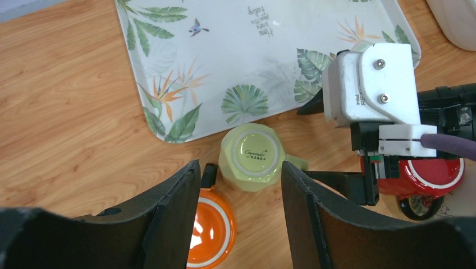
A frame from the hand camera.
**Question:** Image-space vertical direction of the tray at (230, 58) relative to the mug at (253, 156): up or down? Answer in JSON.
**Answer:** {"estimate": "up"}

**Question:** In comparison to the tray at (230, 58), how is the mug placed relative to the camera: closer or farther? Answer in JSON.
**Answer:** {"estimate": "closer"}

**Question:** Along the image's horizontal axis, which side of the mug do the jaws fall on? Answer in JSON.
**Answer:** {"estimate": "left"}

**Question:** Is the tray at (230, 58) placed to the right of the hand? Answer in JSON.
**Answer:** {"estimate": false}

